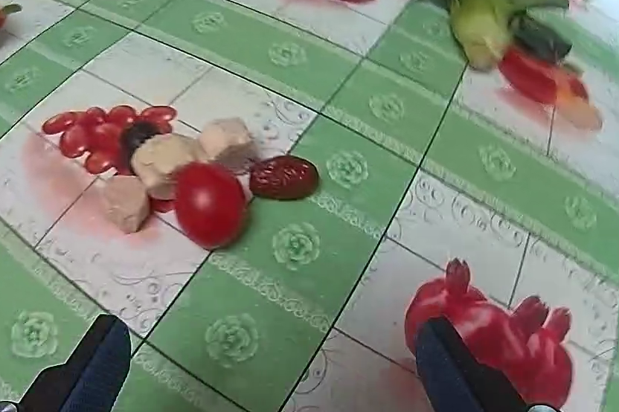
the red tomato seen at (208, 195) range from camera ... 17.4 cm.
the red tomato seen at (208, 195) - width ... 2.8 cm.
